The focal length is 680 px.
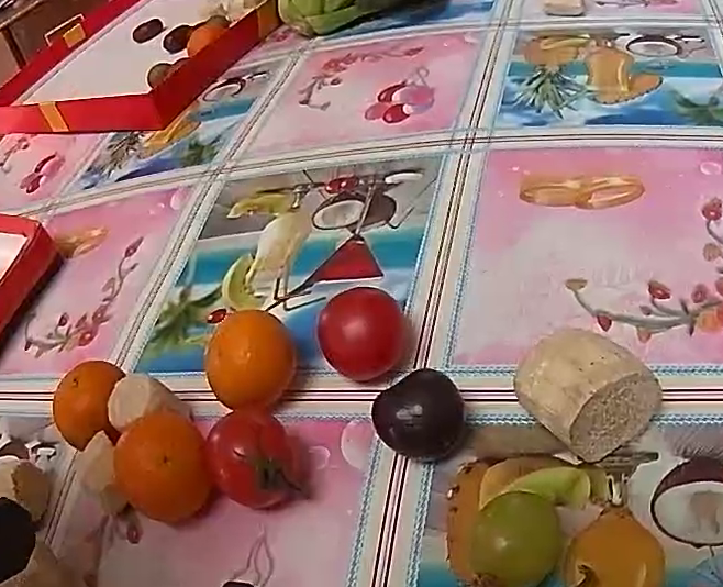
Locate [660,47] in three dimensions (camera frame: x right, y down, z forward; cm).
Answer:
(17.0, -15.5, 36.4)

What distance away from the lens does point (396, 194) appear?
316 mm

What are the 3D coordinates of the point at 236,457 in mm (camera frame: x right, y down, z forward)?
(-40, 49, 206)

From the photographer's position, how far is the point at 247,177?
0.367 m

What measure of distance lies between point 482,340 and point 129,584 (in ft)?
0.514

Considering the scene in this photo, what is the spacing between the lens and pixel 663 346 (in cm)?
21.7

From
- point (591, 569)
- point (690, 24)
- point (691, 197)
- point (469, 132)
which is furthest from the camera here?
point (690, 24)

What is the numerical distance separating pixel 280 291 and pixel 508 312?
101mm

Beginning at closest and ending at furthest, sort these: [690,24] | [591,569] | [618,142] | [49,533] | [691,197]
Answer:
[591,569]
[49,533]
[691,197]
[618,142]
[690,24]

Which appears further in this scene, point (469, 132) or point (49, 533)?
point (469, 132)

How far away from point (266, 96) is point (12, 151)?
10.08 inches

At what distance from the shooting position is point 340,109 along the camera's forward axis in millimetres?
395

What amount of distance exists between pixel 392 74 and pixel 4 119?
36.7 cm

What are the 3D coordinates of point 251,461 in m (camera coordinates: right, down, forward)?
(-0.036, 0.050, 0.204)

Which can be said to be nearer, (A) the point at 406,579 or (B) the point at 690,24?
(A) the point at 406,579

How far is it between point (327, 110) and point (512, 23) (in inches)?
5.53

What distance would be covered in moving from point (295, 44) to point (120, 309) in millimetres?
265

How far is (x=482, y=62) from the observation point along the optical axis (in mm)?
392

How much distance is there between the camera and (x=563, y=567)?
174mm

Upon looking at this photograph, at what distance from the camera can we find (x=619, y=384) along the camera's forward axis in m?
0.179

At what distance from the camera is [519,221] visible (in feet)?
0.922

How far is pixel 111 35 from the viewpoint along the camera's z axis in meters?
0.648

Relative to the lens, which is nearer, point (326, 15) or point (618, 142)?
point (618, 142)
